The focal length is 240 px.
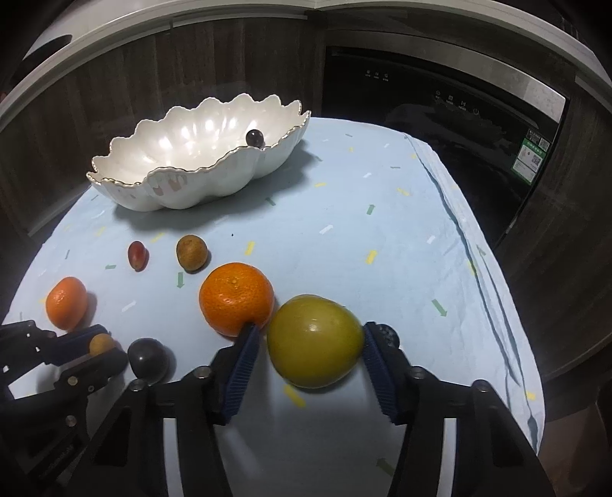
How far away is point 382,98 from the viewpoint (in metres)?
0.418

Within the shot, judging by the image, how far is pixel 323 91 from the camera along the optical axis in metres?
0.550

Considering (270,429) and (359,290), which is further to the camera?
(359,290)

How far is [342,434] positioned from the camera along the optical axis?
0.100 metres

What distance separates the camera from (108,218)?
0.208 meters

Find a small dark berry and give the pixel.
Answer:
(388, 335)

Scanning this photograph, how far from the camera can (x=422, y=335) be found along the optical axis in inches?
5.37

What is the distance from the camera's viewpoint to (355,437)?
0.322ft

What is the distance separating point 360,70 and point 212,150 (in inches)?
16.19

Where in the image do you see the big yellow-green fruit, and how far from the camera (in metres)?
(314,341), 0.095 metres

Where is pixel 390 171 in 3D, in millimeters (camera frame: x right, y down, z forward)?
(105, -116, 272)

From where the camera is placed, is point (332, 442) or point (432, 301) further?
point (432, 301)

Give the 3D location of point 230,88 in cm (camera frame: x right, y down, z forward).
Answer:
(-19.9, -44.7, 46.0)

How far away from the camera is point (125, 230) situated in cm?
19.5

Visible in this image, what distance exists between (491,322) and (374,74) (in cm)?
53.5

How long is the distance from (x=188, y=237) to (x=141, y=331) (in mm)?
79

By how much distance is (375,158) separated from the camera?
0.295 metres

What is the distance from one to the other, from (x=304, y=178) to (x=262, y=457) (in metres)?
0.255
